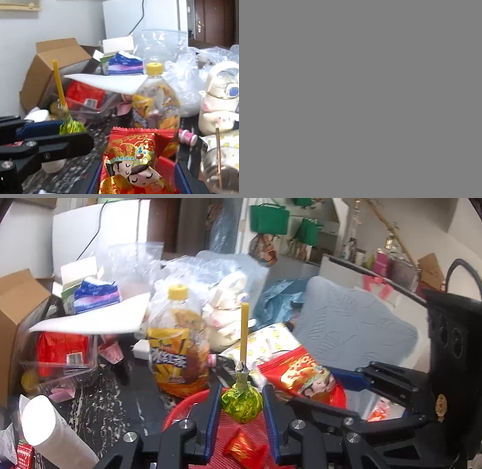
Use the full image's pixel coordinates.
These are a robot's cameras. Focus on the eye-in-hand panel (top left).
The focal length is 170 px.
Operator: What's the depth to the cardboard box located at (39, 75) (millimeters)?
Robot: about 496 mm
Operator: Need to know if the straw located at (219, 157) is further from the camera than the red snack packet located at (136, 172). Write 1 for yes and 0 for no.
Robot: 1
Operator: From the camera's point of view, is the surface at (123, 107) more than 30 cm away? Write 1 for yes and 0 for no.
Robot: 1
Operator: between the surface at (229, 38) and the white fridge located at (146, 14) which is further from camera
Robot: the surface at (229, 38)
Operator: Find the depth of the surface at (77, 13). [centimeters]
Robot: about 88.1 cm
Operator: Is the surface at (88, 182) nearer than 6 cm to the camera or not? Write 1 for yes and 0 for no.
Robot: 0
